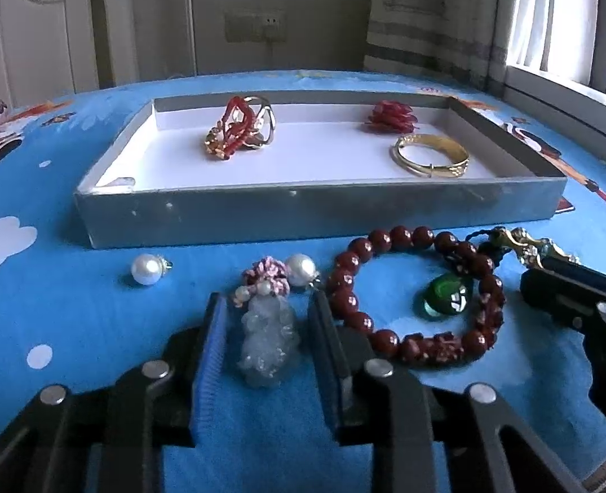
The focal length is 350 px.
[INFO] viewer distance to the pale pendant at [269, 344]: 0.114 m
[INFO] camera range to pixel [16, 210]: 0.183 m
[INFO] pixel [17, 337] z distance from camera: 0.110 m
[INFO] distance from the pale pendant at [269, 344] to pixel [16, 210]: 0.210 m
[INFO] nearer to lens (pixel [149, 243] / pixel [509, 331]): pixel [509, 331]
